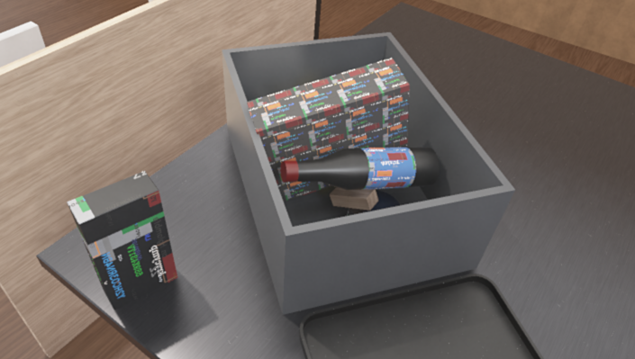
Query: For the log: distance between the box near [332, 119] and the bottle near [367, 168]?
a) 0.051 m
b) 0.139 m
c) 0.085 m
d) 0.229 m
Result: c)
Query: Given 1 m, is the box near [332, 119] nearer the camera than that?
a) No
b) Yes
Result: b)
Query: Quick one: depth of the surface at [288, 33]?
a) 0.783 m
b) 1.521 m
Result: b)
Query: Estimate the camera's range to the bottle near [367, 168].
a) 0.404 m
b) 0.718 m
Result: b)
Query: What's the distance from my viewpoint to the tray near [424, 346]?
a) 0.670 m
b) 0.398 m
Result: a)
